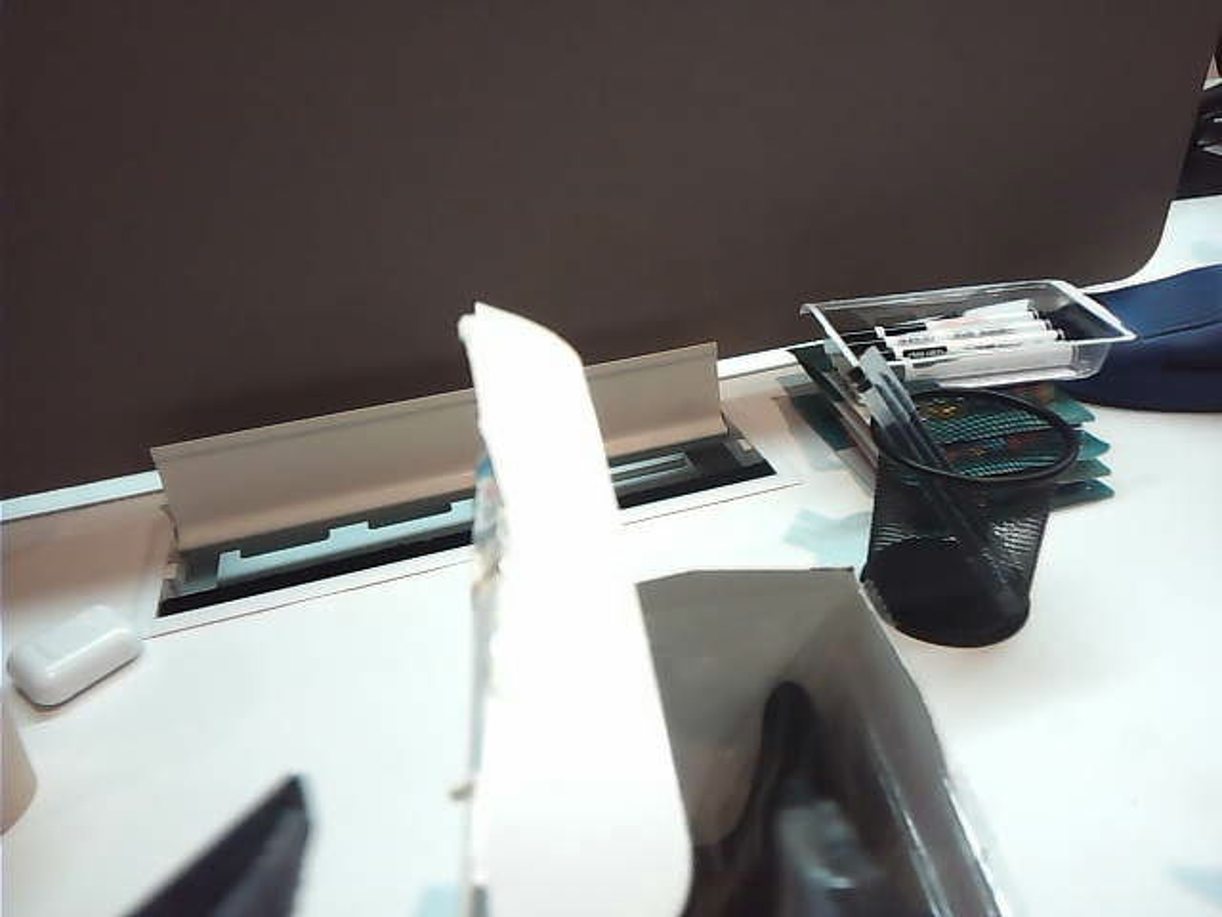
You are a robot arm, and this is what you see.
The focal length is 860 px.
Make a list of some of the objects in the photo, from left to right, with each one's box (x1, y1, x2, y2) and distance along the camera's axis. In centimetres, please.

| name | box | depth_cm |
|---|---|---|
| clear plastic tray | [802, 279, 1134, 386] | 53.6 |
| black mesh pen holder | [861, 388, 1079, 646] | 41.3 |
| dark blue pouch | [1062, 266, 1222, 411] | 58.1 |

